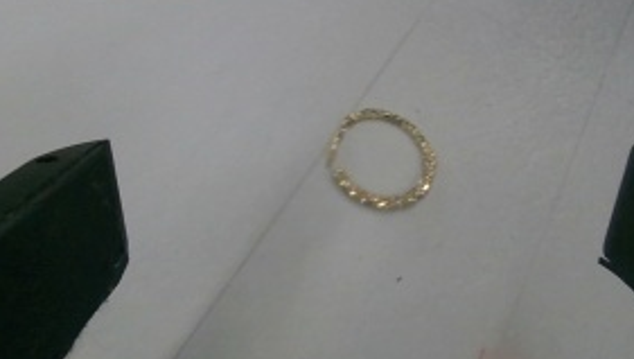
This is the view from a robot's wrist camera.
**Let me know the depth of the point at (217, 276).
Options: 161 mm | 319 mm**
161 mm

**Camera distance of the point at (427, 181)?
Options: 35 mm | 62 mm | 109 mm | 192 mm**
192 mm

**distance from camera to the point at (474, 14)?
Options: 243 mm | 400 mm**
243 mm

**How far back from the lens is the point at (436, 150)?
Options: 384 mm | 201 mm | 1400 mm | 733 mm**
201 mm

